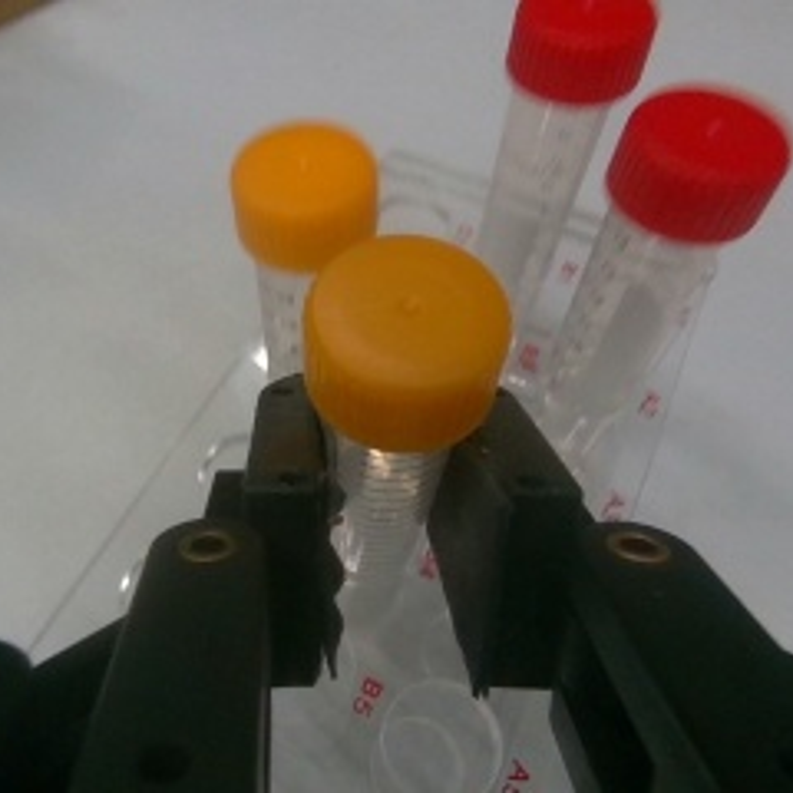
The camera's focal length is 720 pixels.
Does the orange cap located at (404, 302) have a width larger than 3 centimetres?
No

